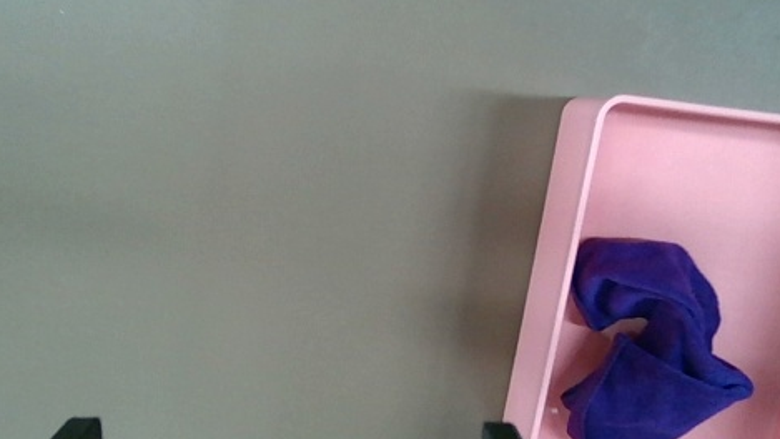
Q: Would a 60 cm advance of the TCP along its approach vector fall short of the cloth near <646, 358>? Reply YES or NO.
A: NO
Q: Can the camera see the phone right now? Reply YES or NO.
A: NO
